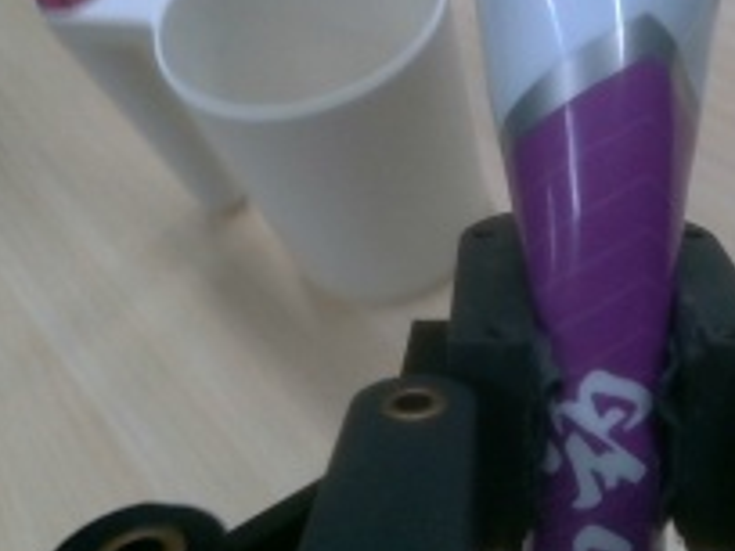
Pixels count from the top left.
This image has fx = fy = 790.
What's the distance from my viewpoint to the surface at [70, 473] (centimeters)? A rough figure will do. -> 27
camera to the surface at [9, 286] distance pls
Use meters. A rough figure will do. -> 0.31
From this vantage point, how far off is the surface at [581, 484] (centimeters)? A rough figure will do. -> 7
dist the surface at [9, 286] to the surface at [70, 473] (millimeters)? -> 83
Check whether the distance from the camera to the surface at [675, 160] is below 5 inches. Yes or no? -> Yes
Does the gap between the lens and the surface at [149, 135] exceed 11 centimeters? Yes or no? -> Yes
